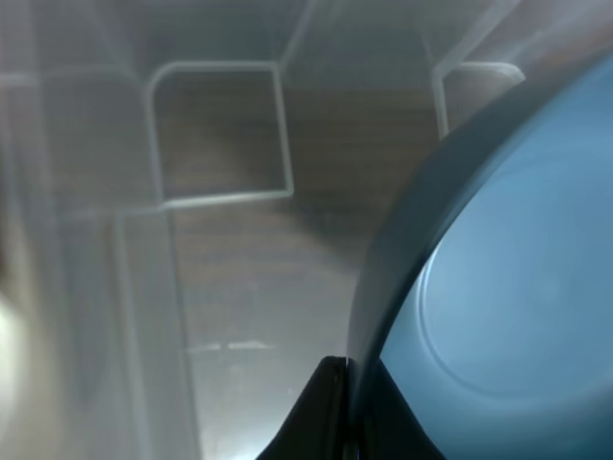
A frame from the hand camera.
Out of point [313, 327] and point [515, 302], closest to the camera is point [515, 302].
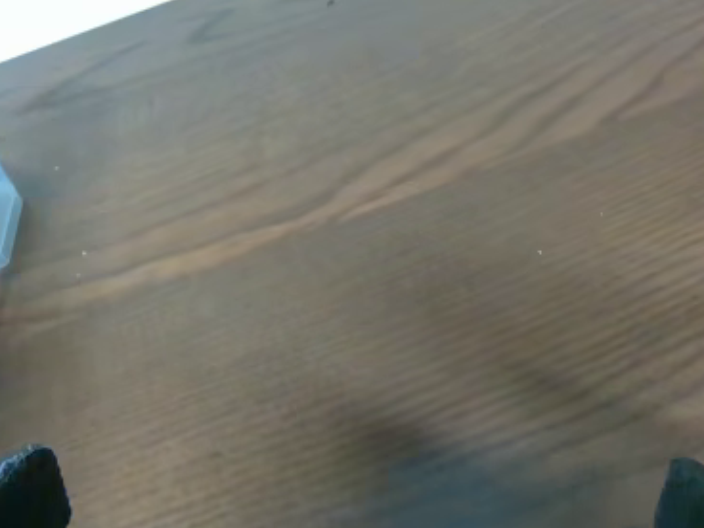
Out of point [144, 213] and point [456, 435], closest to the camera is point [456, 435].
